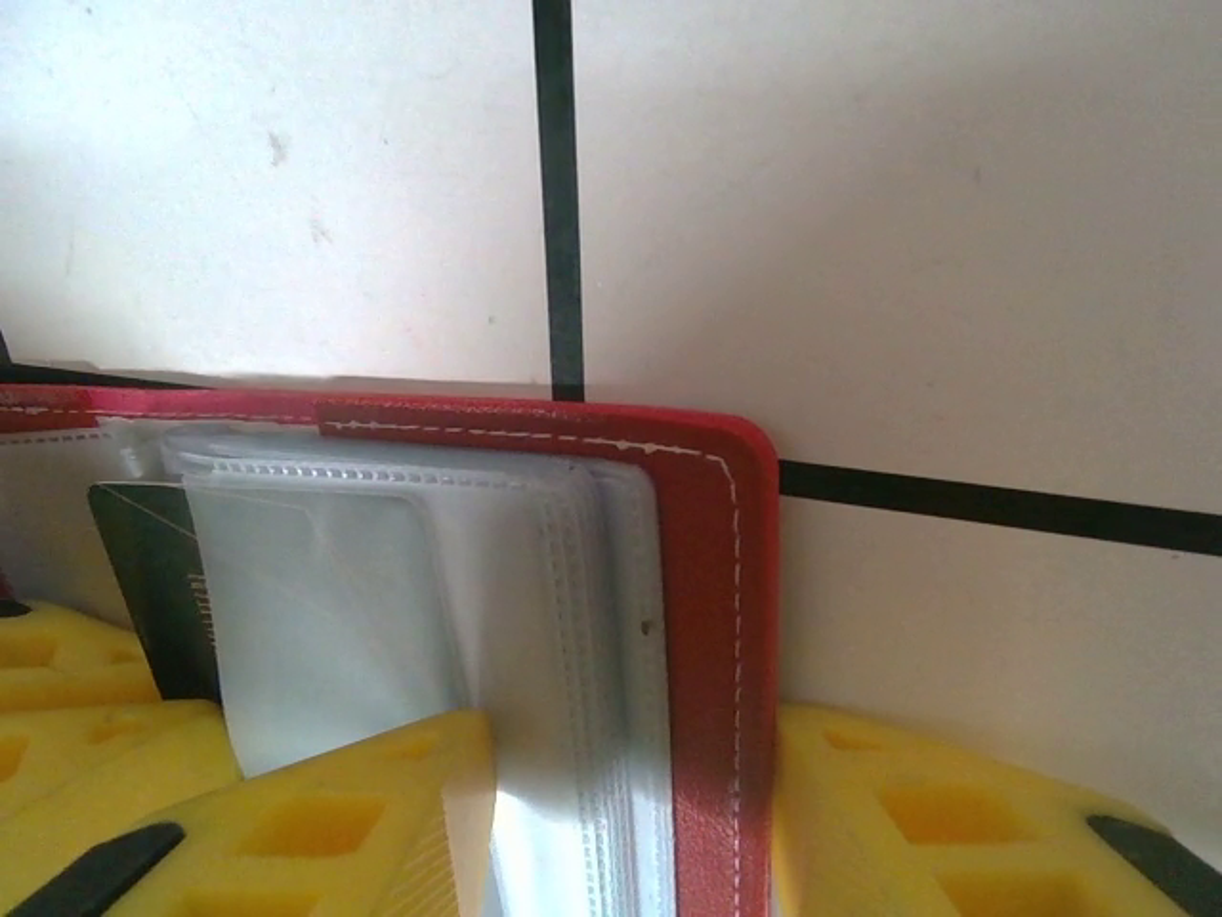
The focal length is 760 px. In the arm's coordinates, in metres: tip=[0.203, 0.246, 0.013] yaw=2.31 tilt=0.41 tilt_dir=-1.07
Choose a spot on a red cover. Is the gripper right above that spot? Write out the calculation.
Red cover: pixel (711, 463)
Going straight down, the gripper lands at: (627, 745)
Error right in the image ≈ 0.010 m
Error up in the image ≈ 0.039 m
Image right, in the arm's axes = (cos(yaw), sin(yaw)) = (cos(2.31), sin(2.31)) = (-0.674, 0.739)
Image up, in the arm's axes = (-sin(yaw), cos(yaw)) = (-0.739, -0.674)
Move = error right * image right + error up * image up = 0.010 * (-0.674, 0.739) + 0.039 * (-0.739, -0.674) = (-0.036, -0.019) m
New position = tip + move = (0.203, 0.246) + (-0.036, -0.019) = (0.167, 0.227) m
Length of the move = sqrt((-0.036)^2 + (-0.019)^2) = 0.041 m
Lined up (within 0.02 m)? 0.041 >= 0.02, so no
